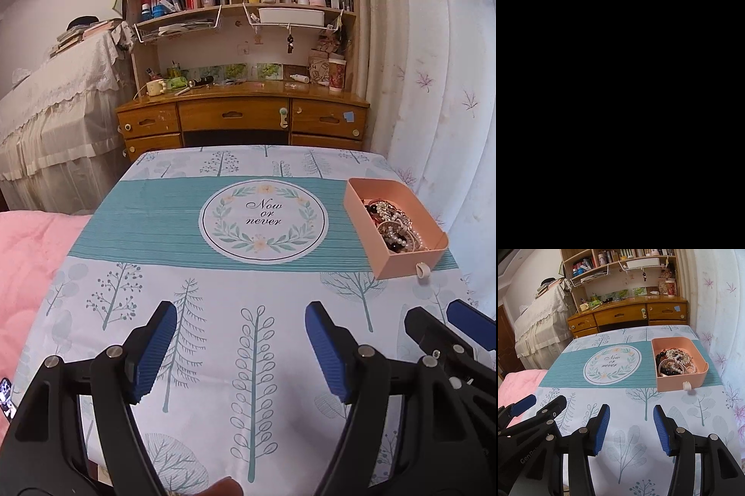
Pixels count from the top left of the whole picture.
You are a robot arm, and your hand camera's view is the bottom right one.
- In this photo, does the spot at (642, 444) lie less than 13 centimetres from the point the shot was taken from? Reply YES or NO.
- NO.
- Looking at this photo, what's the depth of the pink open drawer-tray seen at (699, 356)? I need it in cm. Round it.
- It's roughly 26 centimetres from the lens.
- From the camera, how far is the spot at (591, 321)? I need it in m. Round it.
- It's about 1.06 metres away.
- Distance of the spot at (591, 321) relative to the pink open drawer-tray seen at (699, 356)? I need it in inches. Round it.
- Around 42 inches, point to point.
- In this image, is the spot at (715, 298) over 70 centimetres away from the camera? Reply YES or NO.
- NO.
